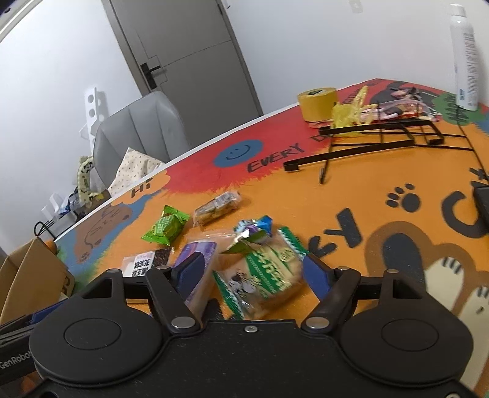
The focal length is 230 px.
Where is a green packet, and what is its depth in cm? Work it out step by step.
Pixel: (168, 227)
Edge pixels: (157, 220), (177, 235)
Size in the image = sqrt((177 - 157)^2 + (235 - 220)^2) = 25 px
Real size ≈ 3.1 cm
Depth = focal length * real size / size in the image = 230 * 3.1 / 25 = 28.5 cm
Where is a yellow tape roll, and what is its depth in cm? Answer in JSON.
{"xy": [316, 103], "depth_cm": 38.1}
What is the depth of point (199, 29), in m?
1.405
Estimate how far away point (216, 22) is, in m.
1.411
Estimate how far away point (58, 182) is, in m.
1.528
